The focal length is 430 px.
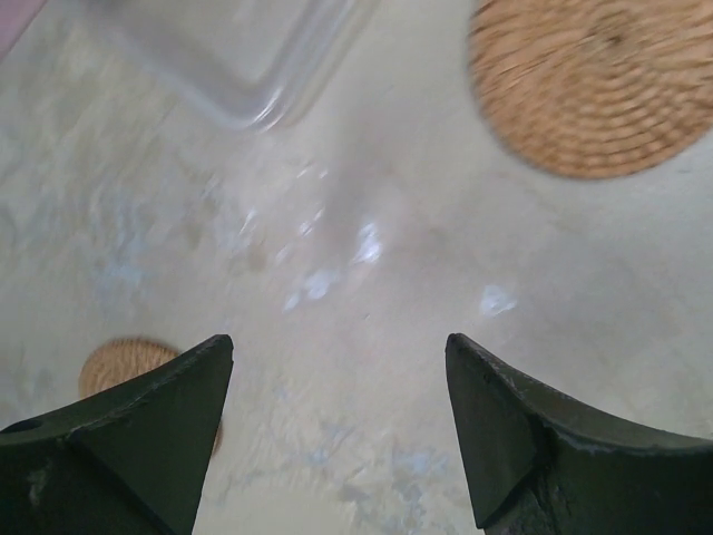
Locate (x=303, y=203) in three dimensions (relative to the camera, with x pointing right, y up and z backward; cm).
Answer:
(-2.9, 3.4, -21.8)

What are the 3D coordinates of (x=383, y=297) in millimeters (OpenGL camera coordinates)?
(11, -13, -225)

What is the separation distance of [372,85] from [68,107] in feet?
0.53

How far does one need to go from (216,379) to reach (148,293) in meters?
0.15

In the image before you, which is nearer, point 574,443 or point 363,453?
point 574,443

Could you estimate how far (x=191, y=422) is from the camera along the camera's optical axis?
11.0cm

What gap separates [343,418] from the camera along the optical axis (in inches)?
10.00

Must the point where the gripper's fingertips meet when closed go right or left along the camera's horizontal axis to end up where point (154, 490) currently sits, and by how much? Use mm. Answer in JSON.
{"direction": "left", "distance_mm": 36}

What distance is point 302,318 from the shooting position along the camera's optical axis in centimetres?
23.8

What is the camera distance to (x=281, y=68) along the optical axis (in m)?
0.20

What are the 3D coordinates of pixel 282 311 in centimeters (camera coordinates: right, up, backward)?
(-4.4, -2.2, -23.9)

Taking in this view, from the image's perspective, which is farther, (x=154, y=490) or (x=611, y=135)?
(x=611, y=135)

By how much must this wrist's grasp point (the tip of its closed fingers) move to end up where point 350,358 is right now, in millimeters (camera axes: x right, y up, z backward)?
(2, -23, -92)

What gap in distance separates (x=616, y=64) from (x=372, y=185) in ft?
0.37

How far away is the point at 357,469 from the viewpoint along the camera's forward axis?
264mm

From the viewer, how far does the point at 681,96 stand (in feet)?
0.56

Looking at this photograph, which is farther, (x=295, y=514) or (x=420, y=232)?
(x=295, y=514)

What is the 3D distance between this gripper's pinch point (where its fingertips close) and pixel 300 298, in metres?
0.09

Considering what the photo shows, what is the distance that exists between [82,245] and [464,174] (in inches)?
8.56

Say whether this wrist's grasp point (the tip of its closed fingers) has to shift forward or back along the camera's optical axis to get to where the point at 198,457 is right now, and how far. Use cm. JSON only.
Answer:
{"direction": "back", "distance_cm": 3.2}

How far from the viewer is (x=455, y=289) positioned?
0.22m

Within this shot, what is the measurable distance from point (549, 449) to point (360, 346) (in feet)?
0.56

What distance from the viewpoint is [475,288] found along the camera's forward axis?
0.706 feet

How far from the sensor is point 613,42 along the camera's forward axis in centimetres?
17.0

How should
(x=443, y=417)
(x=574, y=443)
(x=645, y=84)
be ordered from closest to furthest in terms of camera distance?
(x=574, y=443), (x=645, y=84), (x=443, y=417)

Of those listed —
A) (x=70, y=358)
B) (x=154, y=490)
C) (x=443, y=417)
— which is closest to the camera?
(x=154, y=490)

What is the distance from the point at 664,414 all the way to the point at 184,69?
29.4 cm
